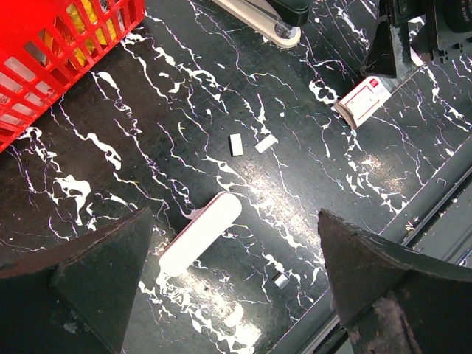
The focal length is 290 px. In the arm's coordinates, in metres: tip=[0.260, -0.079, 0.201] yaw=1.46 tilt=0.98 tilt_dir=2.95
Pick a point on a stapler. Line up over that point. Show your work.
Stapler: pixel (277, 18)
Where the gripper would land: (216, 213)
Error right in the image ≈ 0.067 m
Error up in the image ≈ 0.229 m
Image right, in the arm's axes = (cos(yaw), sin(yaw)) = (cos(1.46), sin(1.46)) = (0.111, 0.994)
Image up, in the arm's axes = (-sin(yaw), cos(yaw)) = (-0.994, 0.111)
Move = error right × image right + error up × image up = 0.067 × (0.111, 0.994) + 0.229 × (-0.994, 0.111) = (-0.220, 0.092) m
Target = tip + move = (0.260, -0.079) + (-0.220, 0.092) = (0.040, 0.013) m
Length of the move = √((-0.220)² + 0.092²) = 0.238 m
Lined up before the move (within 0.02 m)? 0.238 ≥ 0.02, so no
